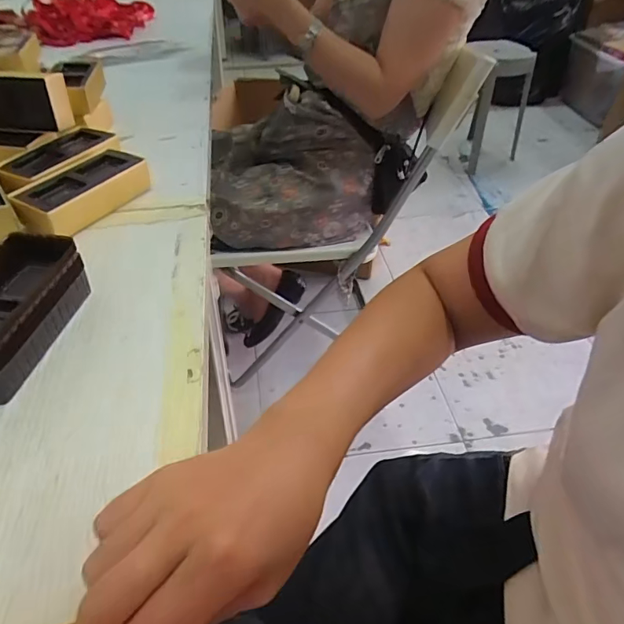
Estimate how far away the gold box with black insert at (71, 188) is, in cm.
44.1
